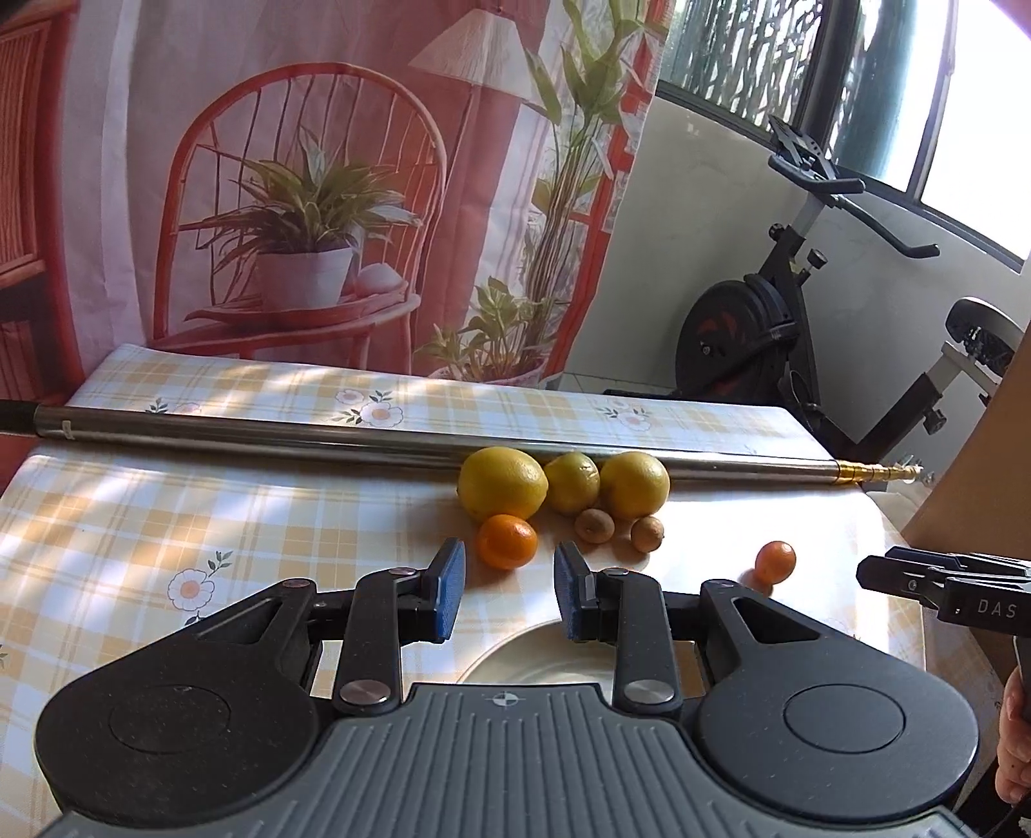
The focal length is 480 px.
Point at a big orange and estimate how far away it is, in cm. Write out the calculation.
Position in the image: (506, 542)
Endpoints: (478, 533), (535, 552)
Apparent span = √((535 - 478)² + (552 - 533)²) = 60 px
Physical span ≈ 3.9 cm
Depth = focal length × physical span / apparent span = 480 × 3.9 / 60 = 31.2 cm
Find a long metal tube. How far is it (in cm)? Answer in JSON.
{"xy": [169, 432], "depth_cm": 30.6}
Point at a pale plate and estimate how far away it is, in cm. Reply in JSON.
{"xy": [539, 655], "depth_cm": 24.9}
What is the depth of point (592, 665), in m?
0.259
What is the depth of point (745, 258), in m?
1.440
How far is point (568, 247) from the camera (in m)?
0.933
